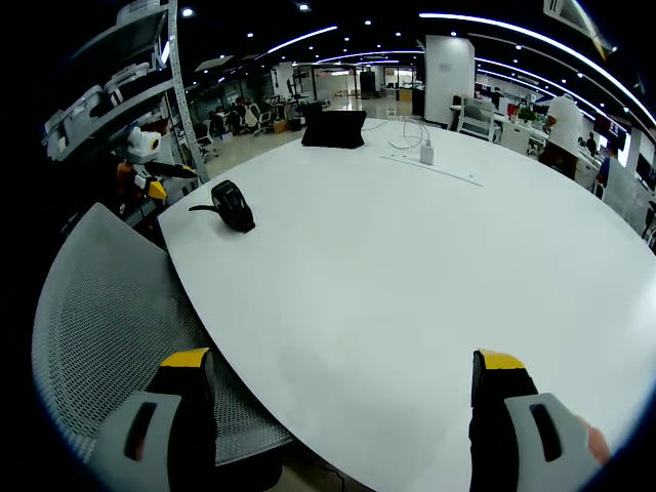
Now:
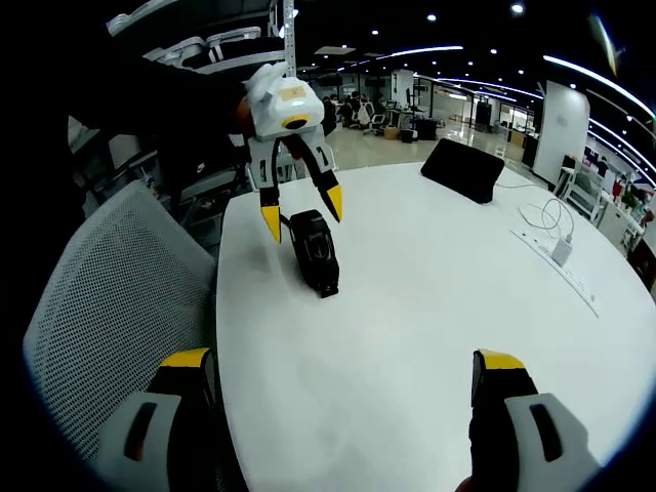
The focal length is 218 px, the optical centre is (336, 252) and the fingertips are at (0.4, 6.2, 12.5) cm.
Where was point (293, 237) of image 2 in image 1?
[216, 202]
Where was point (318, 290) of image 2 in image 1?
[242, 230]
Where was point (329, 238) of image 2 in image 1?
[239, 192]
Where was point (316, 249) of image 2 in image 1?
[232, 199]
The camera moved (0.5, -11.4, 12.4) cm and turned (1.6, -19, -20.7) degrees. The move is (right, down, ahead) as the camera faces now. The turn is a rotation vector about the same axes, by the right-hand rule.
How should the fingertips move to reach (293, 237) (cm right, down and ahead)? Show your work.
Match in image 1: (216, 202)
Lens distortion: too large to triangulate
Depth by eye ~ 27.3 cm
Right of the camera ~ -5.5 cm
Down from the camera ~ -2.0 cm
From the fingertips = (right, down, depth) - fingertips = (-5.5, -2.0, 27.3) - (0.4, 6.2, 12.5) = (-5.9, -8.2, 14.8) cm
Between the fingers? no
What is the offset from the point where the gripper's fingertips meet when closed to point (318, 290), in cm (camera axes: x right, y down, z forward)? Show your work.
Match in image 1: (242, 230)
Lens distortion: too large to triangulate
Depth by eye ~ 28.2 cm
Right of the camera = (x - centre x) * depth / focal length = (318 - 336) * 28.2 / 218 = -2.3 cm
Down from the camera = (y - centre y) * depth / focal length = (290 - 252) * 28.2 / 218 = 4.9 cm
From the fingertips = (right, down, depth) - fingertips = (-2.3, 4.9, 28.2) - (0.4, 6.2, 12.5) = (-2.7, -1.3, 15.7) cm
Between the fingers? no
